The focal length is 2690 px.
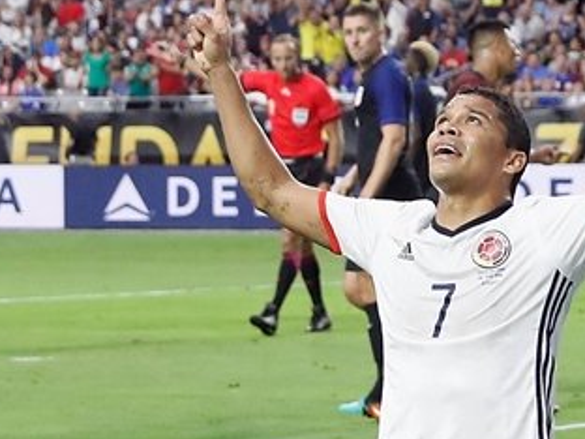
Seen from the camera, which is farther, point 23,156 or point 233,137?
point 23,156

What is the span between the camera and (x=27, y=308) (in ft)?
77.5

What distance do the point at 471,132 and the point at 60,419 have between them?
8.86m

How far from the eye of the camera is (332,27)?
3879 centimetres

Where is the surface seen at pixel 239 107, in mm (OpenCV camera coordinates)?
(-131, -275, 6653)

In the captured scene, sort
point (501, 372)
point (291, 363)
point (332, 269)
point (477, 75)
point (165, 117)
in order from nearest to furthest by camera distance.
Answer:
1. point (501, 372)
2. point (477, 75)
3. point (291, 363)
4. point (332, 269)
5. point (165, 117)

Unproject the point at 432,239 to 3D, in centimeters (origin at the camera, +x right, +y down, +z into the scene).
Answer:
(34, 5, 646)

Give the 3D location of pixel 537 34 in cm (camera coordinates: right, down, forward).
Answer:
(346, -261, 3803)

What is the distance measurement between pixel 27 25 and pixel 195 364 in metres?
24.9

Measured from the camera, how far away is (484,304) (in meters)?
6.34

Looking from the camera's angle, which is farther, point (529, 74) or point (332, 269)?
point (529, 74)

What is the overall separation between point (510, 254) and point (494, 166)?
0.72 ft

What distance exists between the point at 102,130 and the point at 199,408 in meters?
21.0

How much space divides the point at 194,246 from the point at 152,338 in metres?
12.1

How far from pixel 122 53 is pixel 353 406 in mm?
25787

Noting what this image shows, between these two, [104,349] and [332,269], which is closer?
[104,349]

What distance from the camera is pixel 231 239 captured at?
111 feet

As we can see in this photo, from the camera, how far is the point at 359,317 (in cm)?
2209

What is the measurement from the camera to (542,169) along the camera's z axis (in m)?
33.2

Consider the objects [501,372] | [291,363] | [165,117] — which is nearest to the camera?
[501,372]

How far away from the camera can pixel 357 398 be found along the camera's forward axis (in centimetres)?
1587

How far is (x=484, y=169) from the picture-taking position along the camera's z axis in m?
6.40

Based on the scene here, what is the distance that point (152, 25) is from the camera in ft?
135
